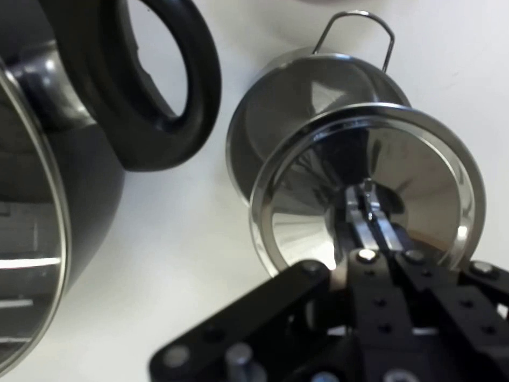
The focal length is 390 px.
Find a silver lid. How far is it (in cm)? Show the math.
Location: (375, 141)
Endpoints: (252, 192), (482, 182)
Size in pixels = sqrt((482 - 252)^2 + (192 - 182)^2) = 230 px
Physical size: about 10.1 cm
Depth = focal length * physical size / size in pixels = 390 * 10.1 / 230 = 17.1 cm
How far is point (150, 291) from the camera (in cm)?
32.0
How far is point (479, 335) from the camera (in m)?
0.09
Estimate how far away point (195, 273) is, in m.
0.31
